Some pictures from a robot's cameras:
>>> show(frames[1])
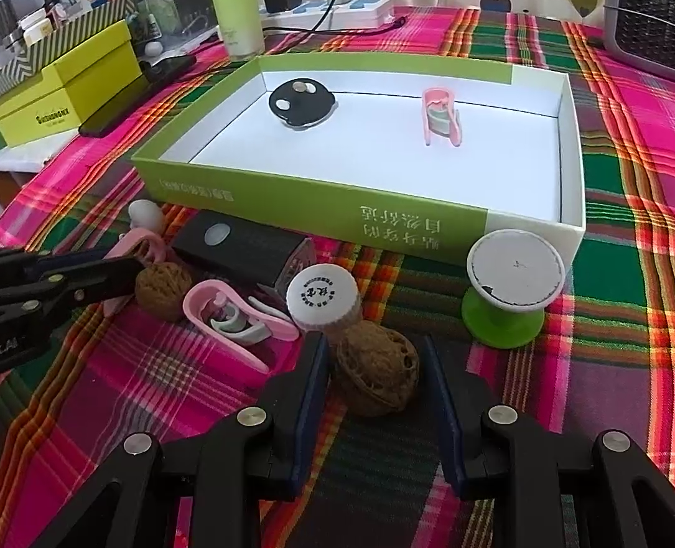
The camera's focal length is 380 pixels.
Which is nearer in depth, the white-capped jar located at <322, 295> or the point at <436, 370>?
the point at <436, 370>
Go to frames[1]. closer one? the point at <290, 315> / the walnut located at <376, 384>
the walnut located at <376, 384>
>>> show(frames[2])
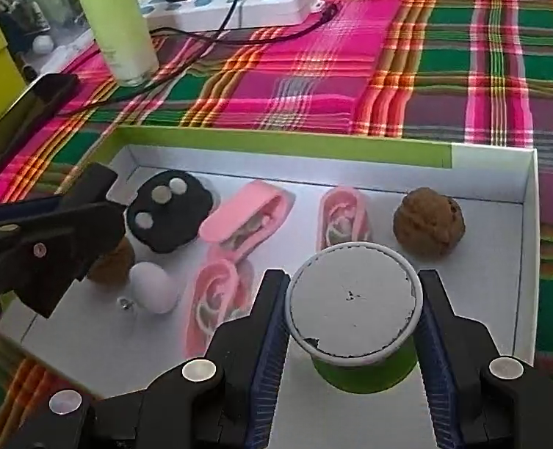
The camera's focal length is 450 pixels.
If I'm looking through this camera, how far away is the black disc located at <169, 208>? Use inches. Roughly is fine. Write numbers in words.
nine inches
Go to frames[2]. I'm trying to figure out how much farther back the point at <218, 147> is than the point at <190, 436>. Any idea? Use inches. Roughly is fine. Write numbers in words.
seven inches
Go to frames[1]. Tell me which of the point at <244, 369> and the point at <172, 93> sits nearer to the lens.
the point at <244, 369>
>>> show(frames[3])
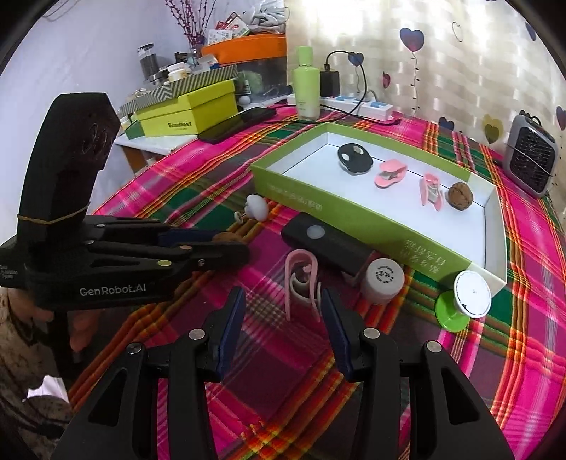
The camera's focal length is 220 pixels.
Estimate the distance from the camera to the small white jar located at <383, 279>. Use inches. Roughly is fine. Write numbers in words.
five inches
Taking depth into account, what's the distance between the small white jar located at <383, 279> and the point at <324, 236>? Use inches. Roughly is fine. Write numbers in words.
two inches
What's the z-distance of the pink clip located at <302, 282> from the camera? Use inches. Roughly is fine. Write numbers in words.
five inches
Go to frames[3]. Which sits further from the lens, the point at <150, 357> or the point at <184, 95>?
the point at <184, 95>
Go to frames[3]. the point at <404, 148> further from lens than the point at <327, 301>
yes
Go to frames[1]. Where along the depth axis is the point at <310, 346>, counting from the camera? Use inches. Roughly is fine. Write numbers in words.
four inches
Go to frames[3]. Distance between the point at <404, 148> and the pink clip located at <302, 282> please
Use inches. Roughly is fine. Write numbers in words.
eight inches
